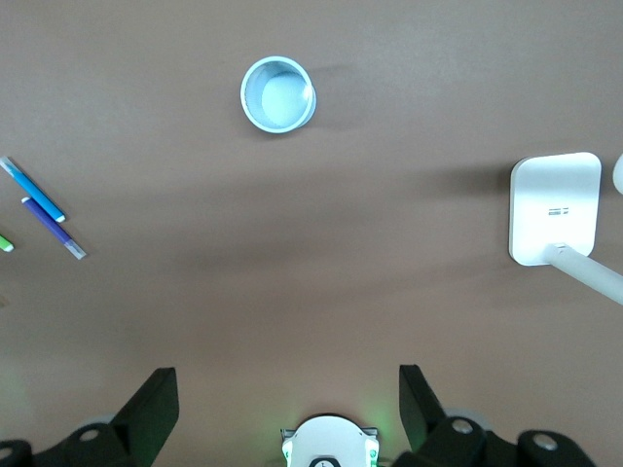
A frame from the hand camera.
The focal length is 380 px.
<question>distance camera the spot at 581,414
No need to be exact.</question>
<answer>Roughly 68 cm.</answer>
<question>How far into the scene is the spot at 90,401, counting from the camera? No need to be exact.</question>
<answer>Roughly 76 cm.</answer>
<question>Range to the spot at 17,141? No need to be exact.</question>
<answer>Roughly 60 cm.</answer>
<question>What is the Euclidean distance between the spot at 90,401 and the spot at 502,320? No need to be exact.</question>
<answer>Roughly 81 cm.</answer>
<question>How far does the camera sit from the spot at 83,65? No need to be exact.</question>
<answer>Roughly 56 cm.</answer>
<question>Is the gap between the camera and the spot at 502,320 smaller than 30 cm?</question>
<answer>No.</answer>
